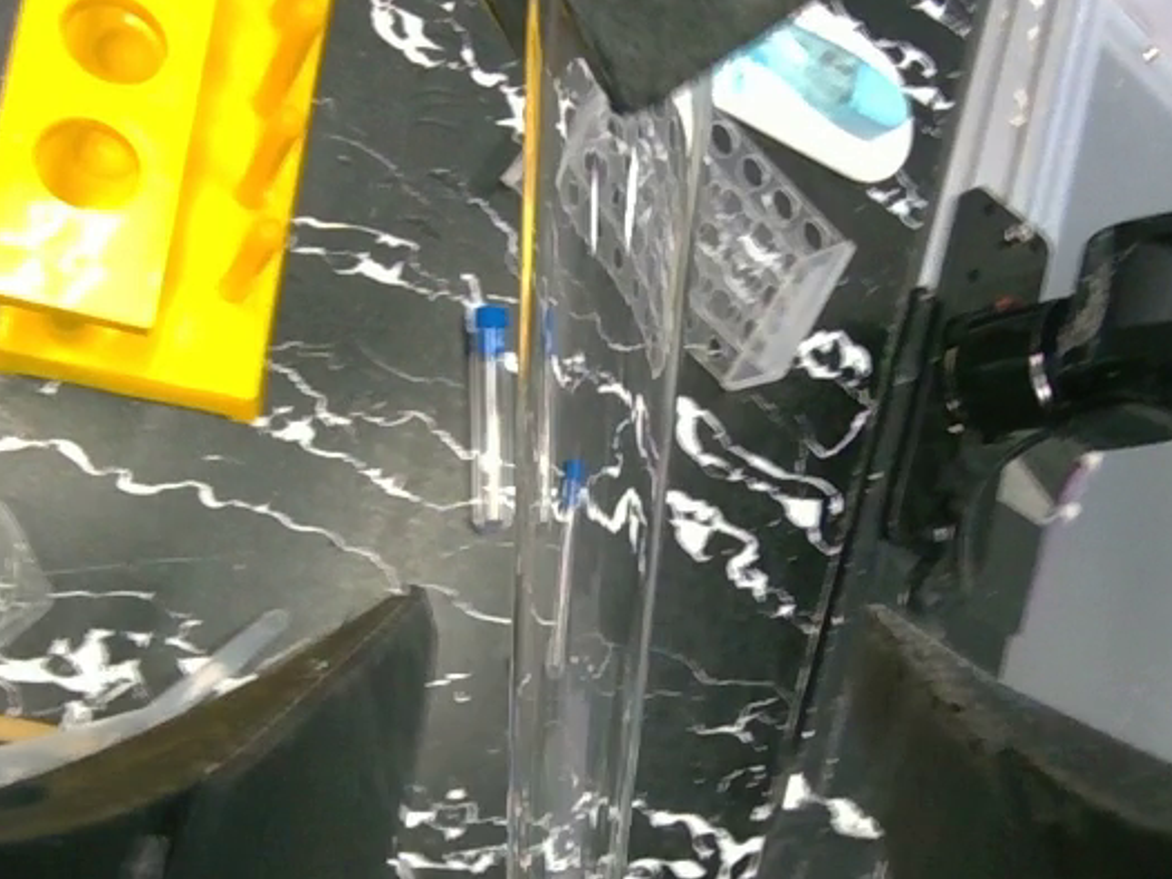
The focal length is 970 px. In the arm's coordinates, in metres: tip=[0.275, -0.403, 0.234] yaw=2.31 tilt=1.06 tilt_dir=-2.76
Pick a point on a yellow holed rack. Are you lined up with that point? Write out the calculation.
Yellow holed rack: pixel (135, 197)
Where the gripper would land, going straight down: (311, 588)
Offset right in the picture ~ -0.065 m
Offset up in the picture ~ 0.093 m
Picture right, in the arm's axes = (cos(yaw), sin(yaw)) = (cos(2.31), sin(2.31)) = (-0.674, 0.739)
Picture up, in the arm's axes = (-sin(yaw), cos(yaw)) = (-0.739, -0.674)
Move = offset right * picture right + offset up * picture up = -0.065 * (-0.674, 0.739) + 0.093 * (-0.739, -0.674) = (-0.025, -0.111) m
New position = tip + move = (0.275, -0.403) + (-0.025, -0.111) = (0.250, -0.514) m
Length of the move = sqrt((-0.025)**2 + (-0.111)**2) = 0.114 m
Lined up (within 0.02 m)? 0.114 >= 0.02, so no
